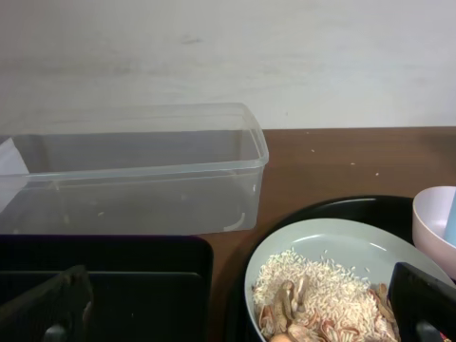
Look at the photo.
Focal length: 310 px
**If you faced the camera, which of your ears, left or right, would be farther from the plate at 363,247?**
right

**To push the plate at 363,247 aside, should the gripper travel along the right or left part of the frame?**
right

